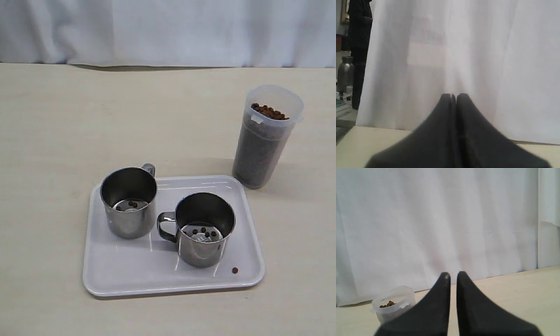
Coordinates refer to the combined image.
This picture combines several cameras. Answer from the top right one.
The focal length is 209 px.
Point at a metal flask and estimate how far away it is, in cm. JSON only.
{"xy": [345, 72], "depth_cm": 88.2}
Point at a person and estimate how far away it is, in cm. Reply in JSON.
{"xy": [362, 33], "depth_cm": 210.7}
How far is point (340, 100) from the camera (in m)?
0.797
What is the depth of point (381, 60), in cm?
62.1
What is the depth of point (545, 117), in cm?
67.7
